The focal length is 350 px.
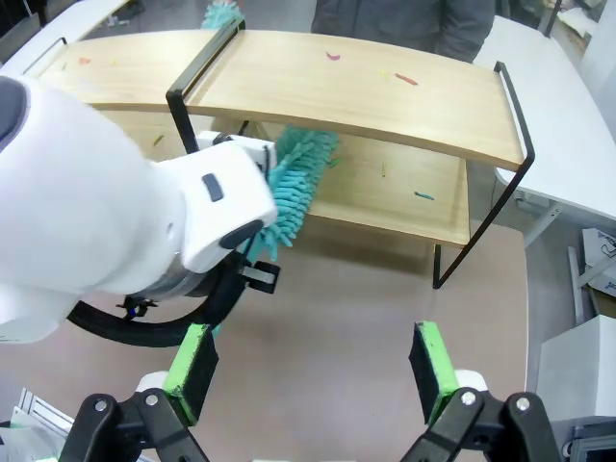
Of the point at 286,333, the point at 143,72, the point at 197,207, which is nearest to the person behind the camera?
the point at 197,207

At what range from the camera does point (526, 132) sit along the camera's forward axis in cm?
33.6

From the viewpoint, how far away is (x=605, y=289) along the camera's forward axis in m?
1.152

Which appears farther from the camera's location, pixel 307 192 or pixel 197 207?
pixel 307 192

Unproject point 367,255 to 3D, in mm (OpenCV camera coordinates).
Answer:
(111, 34, 651)

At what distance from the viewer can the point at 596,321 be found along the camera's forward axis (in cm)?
94.6

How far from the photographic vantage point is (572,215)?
1.533 metres

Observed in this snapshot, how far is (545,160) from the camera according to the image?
0.786 metres

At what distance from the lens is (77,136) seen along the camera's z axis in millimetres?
105

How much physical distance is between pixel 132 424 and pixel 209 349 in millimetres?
48

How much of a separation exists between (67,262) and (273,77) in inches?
13.54

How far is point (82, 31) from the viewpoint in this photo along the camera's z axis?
1162 mm

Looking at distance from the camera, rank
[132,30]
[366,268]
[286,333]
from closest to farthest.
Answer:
[286,333]
[366,268]
[132,30]

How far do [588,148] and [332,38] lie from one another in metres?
0.941

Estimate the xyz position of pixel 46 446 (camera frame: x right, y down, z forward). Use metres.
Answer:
(-0.602, 0.480, 0.523)

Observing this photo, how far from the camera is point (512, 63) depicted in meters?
1.037

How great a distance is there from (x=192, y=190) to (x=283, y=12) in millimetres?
2977

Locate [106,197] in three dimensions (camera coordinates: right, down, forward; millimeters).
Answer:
(-82, -16, 124)

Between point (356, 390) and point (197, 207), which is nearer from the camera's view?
point (197, 207)

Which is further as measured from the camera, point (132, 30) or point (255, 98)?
point (132, 30)

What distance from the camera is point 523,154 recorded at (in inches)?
12.98

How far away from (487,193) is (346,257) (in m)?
1.183

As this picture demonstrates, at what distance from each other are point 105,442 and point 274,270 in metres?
0.249
